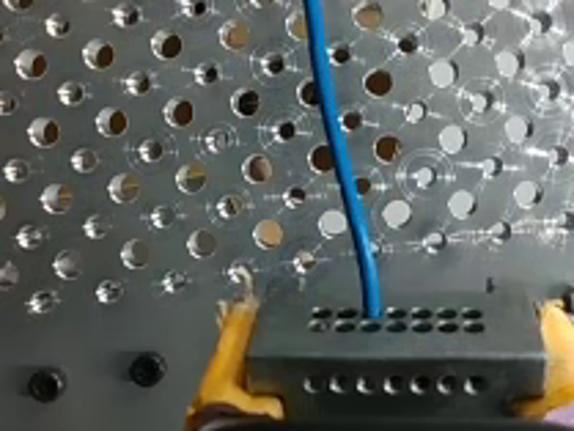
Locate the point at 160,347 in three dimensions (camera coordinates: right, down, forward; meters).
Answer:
(-0.038, 0.040, 0.257)

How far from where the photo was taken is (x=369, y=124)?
0.246m

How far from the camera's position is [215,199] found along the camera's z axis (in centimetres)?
25.2

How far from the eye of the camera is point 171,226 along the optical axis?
25.4 cm

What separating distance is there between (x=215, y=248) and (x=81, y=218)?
0.133 ft

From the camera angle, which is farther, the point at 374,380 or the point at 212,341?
the point at 212,341

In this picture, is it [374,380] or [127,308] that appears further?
[127,308]

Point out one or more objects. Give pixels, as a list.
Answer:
- dark grey connector [396, 347]
- blue cable [328, 102]

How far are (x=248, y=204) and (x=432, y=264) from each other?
2.30 inches

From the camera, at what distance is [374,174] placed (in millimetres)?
247

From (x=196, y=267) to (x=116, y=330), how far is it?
31mm

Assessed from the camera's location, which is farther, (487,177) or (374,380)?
(487,177)

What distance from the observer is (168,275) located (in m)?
0.255

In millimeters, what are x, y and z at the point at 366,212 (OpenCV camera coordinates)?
(24, -1, 248)

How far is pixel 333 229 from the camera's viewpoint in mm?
249

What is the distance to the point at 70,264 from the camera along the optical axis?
258mm

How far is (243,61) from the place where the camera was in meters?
0.248

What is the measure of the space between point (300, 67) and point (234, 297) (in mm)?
72
